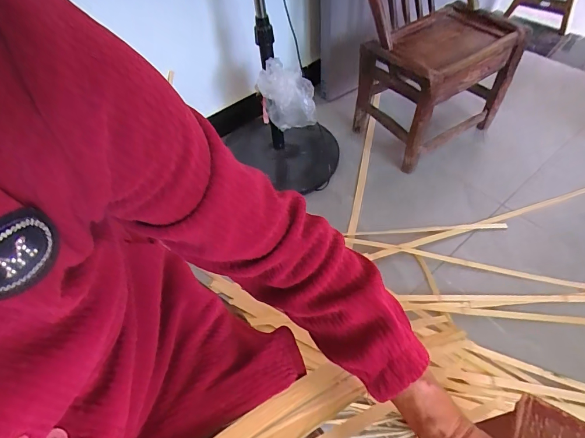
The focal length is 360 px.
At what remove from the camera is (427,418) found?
0.943 ft

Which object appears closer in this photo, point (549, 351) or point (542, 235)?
point (549, 351)

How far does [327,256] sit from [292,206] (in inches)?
2.22

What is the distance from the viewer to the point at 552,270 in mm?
862

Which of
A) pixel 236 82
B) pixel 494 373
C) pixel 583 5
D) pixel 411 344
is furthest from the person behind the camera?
pixel 583 5

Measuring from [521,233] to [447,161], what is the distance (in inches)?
12.49

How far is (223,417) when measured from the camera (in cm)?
31.7

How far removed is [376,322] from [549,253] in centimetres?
80.1

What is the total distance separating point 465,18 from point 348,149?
56.0cm

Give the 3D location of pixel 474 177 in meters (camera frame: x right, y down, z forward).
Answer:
(0.552, -0.124, 1.086)

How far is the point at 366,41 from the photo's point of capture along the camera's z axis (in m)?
1.132

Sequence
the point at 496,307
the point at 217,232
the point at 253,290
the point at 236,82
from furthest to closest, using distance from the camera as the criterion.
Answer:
the point at 236,82 → the point at 496,307 → the point at 253,290 → the point at 217,232

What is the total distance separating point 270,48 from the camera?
1.006m

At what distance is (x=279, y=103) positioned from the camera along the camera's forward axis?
0.963 meters

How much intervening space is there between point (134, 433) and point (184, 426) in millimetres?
40

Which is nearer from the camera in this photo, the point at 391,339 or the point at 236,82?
the point at 391,339

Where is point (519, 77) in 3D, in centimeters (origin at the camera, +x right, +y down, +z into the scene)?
(85.5, -53.2, 135.0)

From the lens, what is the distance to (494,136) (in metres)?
1.103

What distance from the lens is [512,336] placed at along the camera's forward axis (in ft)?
2.596

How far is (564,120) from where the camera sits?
47.37 inches

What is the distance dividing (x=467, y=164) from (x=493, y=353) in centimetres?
58.0

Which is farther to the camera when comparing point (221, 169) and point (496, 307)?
point (496, 307)

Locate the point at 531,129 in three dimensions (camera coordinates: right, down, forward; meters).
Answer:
(0.765, -0.288, 1.147)
